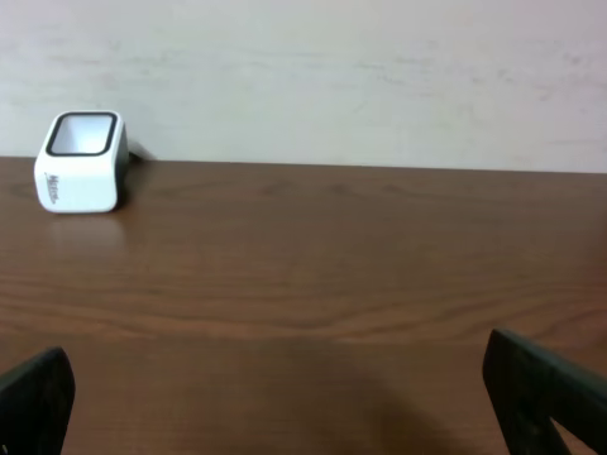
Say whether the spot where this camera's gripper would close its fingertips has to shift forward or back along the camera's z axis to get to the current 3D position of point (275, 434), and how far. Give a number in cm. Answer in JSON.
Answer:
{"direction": "forward", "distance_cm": 15.9}

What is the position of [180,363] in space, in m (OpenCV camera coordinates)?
(-0.090, 0.099, 0.292)

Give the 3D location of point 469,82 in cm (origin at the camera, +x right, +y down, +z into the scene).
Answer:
(22.3, -19.6, 57.4)

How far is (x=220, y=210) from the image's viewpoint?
1.587 ft

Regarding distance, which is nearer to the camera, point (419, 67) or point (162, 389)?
point (162, 389)

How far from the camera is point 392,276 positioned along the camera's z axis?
400mm

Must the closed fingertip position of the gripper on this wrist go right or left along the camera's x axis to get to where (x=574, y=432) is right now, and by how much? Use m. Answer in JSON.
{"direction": "right", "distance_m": 0.054}

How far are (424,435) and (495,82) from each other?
488 mm

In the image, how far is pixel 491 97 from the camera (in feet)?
1.927

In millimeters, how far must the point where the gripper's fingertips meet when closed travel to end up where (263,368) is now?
212

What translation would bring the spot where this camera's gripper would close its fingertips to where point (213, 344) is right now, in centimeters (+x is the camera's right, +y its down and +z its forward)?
(-6.1, 5.5, 21.5)

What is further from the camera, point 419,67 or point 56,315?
point 419,67

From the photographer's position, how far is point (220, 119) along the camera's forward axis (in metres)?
0.575

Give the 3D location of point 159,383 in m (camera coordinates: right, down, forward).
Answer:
(-0.099, 0.108, 0.275)

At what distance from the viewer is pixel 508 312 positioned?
36.9 cm

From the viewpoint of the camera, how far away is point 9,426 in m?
0.069

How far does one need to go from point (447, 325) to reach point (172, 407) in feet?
0.734

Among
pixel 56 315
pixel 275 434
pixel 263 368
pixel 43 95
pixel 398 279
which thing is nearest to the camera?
pixel 275 434

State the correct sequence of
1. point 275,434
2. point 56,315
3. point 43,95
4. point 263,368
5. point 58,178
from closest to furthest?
1. point 275,434
2. point 263,368
3. point 56,315
4. point 58,178
5. point 43,95

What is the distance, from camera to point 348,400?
27.9cm

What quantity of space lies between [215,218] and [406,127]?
0.310m

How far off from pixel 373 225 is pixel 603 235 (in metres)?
0.265

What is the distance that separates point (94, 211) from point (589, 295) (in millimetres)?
514

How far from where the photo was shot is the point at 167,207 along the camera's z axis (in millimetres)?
481

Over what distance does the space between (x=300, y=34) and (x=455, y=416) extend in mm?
460

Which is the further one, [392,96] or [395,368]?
[392,96]

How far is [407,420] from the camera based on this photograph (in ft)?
0.888
